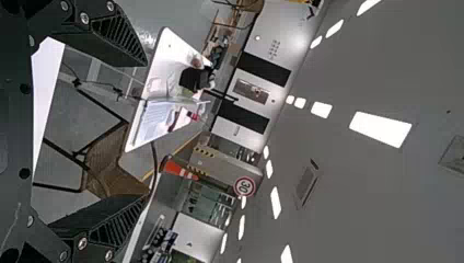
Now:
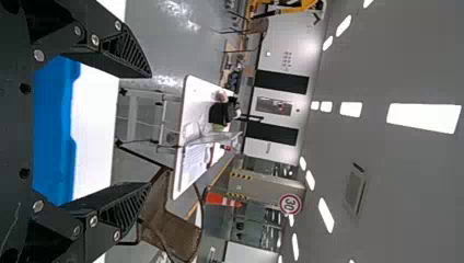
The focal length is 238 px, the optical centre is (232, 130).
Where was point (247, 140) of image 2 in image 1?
[218, 119]
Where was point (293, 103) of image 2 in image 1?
[270, 93]
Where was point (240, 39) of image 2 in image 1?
[232, 14]
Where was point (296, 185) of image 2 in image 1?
[254, 171]
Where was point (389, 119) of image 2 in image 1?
[351, 126]
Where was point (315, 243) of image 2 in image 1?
[260, 227]
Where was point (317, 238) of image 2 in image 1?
[263, 222]
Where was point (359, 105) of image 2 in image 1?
[329, 108]
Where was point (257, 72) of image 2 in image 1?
[242, 54]
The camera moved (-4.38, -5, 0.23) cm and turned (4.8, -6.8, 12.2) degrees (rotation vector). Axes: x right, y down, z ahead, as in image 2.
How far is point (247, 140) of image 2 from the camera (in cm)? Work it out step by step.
Same point in image 1: (218, 119)
Lens distortion: small
Corrected for the turn = (218, 119) rotated by (-4.8, 6.8, -12.2) degrees = (246, 139)
Parallax in x = 246 - 247 = -1 px, too small to triangulate
Depth by eye: about 918.6 cm
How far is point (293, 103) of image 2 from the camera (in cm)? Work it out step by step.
Same point in image 1: (270, 93)
Lens distortion: small
Corrected for the turn = (270, 93) rotated by (-4.8, 6.8, -12.2) degrees = (292, 102)
Parallax in x = 292 - 293 = -1 px, too small to triangulate
Depth by eye: about 896.5 cm
